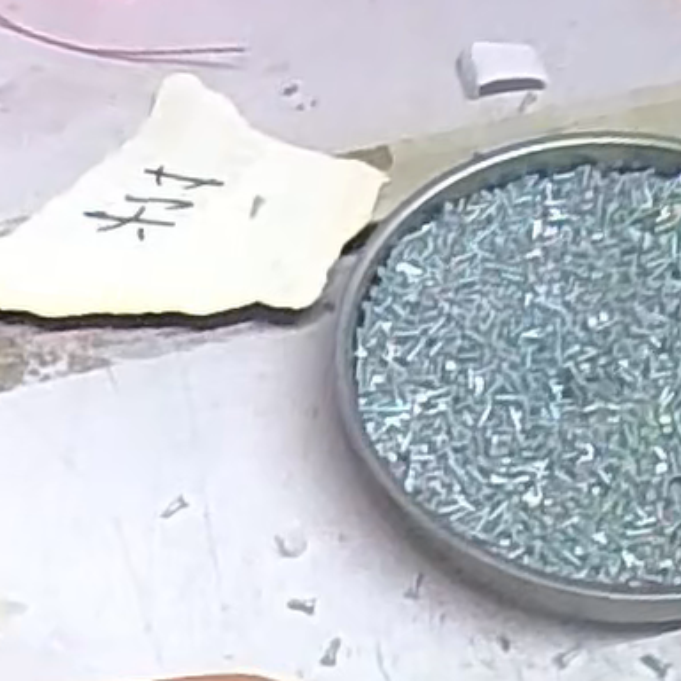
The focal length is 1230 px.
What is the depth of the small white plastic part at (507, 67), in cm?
38.3
